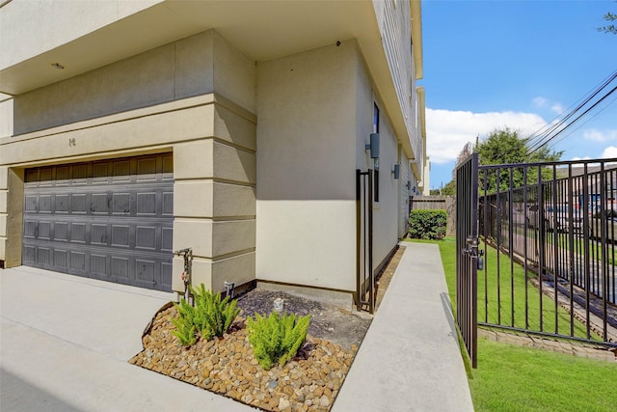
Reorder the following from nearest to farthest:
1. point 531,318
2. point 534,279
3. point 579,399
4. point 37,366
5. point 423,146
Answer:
point 579,399 < point 37,366 < point 531,318 < point 534,279 < point 423,146

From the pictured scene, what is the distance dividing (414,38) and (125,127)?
11658 mm

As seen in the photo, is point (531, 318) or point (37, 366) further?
point (531, 318)

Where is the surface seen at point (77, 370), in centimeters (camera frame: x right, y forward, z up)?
(-228, 269, -162)

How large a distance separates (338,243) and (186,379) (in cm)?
244

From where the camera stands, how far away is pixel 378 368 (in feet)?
8.83

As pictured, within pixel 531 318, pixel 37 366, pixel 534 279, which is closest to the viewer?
pixel 37 366

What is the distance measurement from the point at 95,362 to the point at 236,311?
145 cm

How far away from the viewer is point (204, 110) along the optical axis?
12.4 ft

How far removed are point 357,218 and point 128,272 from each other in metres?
4.02

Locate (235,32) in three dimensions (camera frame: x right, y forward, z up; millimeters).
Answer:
(-1016, 3801, 2422)

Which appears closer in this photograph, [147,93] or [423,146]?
[147,93]

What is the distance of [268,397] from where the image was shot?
2238 millimetres

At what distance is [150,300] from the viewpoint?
13.6ft

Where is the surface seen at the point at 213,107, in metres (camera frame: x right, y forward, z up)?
(-1.31, 3.75, 1.35)

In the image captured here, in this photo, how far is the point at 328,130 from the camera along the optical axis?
4.13 metres

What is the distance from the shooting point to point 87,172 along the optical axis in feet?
17.3

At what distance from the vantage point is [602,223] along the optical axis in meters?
2.91

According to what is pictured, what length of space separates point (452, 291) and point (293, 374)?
383 centimetres

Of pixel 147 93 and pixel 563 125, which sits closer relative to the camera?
pixel 147 93

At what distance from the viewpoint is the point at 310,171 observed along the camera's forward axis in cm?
424

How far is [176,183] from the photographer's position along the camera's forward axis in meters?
4.00

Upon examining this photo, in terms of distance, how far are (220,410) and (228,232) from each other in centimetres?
228
